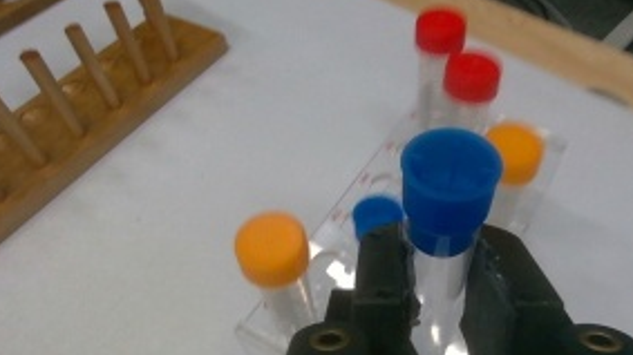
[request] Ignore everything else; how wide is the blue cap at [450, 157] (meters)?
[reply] 0.013 meters.
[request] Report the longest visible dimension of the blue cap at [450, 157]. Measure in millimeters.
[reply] 21 millimeters.
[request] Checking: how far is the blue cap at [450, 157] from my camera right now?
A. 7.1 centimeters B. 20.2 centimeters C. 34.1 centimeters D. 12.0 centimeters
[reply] A.
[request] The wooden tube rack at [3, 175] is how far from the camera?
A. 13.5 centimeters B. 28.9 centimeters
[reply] B.
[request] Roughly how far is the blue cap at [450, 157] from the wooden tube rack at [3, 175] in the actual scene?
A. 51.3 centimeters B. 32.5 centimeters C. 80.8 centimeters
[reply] B.
